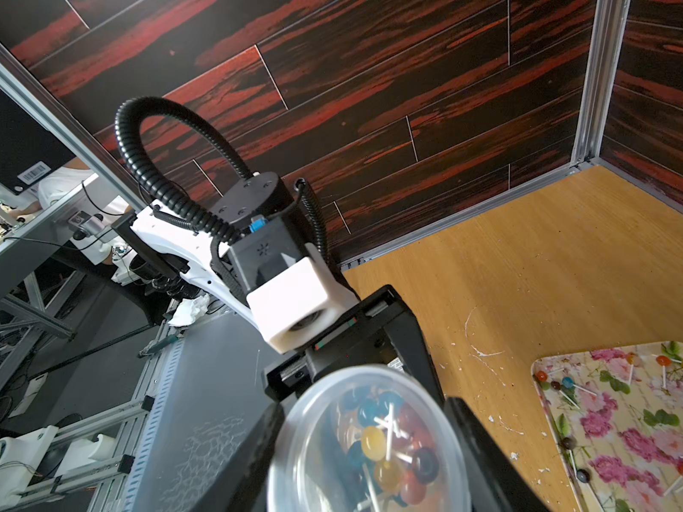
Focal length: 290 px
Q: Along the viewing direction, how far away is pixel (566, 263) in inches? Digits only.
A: 21.2
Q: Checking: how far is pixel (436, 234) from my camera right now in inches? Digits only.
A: 28.6
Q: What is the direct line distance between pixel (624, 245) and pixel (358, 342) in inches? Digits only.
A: 24.9
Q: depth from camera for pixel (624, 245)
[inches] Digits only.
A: 20.2
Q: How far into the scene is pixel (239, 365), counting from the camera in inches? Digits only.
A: 28.1
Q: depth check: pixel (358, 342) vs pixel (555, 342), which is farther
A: pixel (555, 342)
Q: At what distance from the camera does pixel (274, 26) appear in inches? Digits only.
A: 19.6
